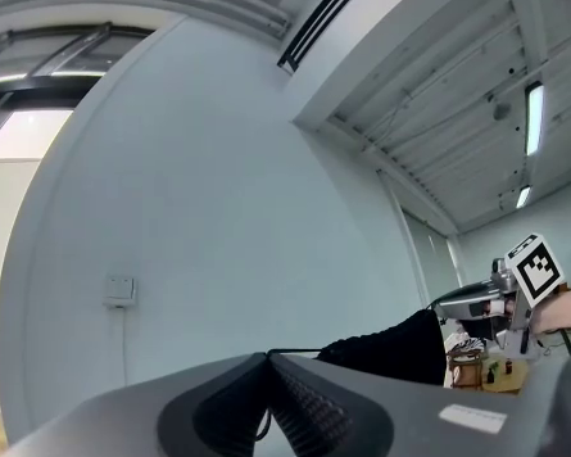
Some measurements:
Seen from the camera, of pixel (236,259) and pixel (191,331) the further one is pixel (236,259).
Along the camera's viewing axis, pixel (322,317) is 72.8 centimetres out.
From where the picture was taken, pixel (171,326) is about 42.6 centimetres away.
The camera's distance to pixel (330,402) comes out to 4.9 centimetres.
The depth of pixel (155,288) is 44.9 centimetres.
The estimated depth of pixel (380,184) from the camera is 183.9 centimetres.
Between pixel (155,288) and pixel (322,317), the distance is 62.3 centimetres.
